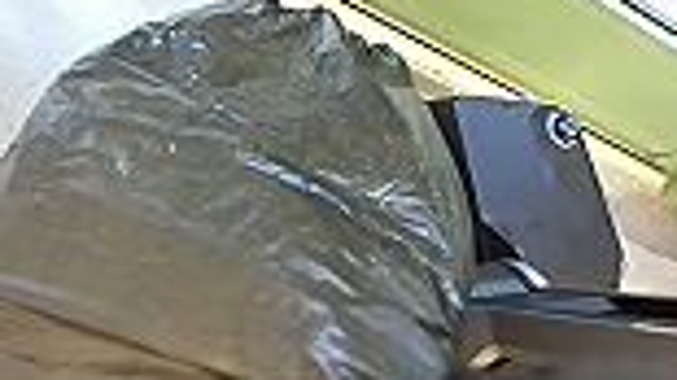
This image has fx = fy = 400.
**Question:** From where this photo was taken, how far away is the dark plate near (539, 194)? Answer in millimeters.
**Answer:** 578 millimeters, roughly.

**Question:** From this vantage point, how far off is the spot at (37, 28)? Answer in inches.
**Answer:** Maybe 25.6 inches.

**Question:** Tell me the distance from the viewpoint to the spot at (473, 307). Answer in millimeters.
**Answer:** The depth is 291 millimeters.

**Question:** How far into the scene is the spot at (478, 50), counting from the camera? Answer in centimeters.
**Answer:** It's roughly 85.9 centimeters from the lens.

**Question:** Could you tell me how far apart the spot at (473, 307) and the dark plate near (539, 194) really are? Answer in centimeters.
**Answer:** Roughly 35.4 centimeters.

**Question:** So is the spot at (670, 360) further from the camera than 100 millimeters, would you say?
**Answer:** Yes.

